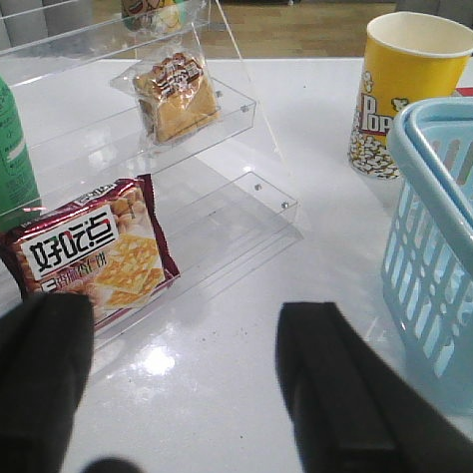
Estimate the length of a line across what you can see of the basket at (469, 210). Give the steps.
Real span ≈ 25.7 cm
Edge pixels: (446, 98), (446, 408)
Span in pixels = 408 - 98 = 310 px
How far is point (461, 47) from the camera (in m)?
0.553
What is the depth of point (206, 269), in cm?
52.5
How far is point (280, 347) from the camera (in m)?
0.108
